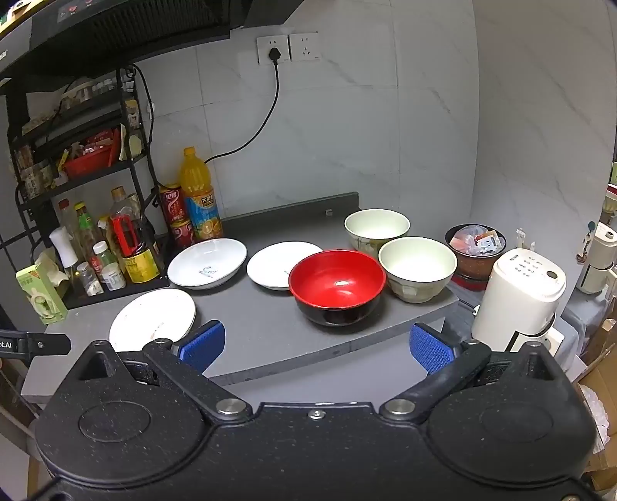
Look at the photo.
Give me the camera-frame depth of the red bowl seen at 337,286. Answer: It's 538 mm away.
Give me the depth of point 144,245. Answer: It's 581 mm away.
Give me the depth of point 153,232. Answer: It's 671 mm away.
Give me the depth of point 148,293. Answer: It's 608 mm away.
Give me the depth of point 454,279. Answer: It's 891 mm away.
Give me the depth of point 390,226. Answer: It's 680 mm away.
